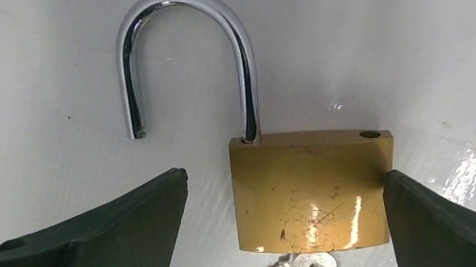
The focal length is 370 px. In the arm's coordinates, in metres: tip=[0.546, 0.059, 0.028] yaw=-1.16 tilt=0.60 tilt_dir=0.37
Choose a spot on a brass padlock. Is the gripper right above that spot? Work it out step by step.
Brass padlock: at (307, 187)
Going straight down, the gripper lands at: (282, 174)
Gap right in the picture: about 0.010 m
Gap up in the picture: about -0.005 m
Picture right, in the arm's axes = (cos(yaw), sin(yaw)) = (cos(-1.16), sin(-1.16)) = (0.399, -0.917)
Picture up, in the arm's axes = (-sin(yaw), cos(yaw)) = (0.917, 0.399)
Move = gap right * picture right + gap up * picture up = 0.010 * (0.399, -0.917) + (-0.005) * (0.917, 0.399) = (-0.001, -0.011) m
Target = tip + move = (0.546, 0.059) + (-0.001, -0.011) = (0.545, 0.048) m
Distance to move = sqrt((-0.001)^2 + (-0.011)^2) = 0.011 m
Lined up (within 0.02 m)? 0.011 < 0.02, so yes
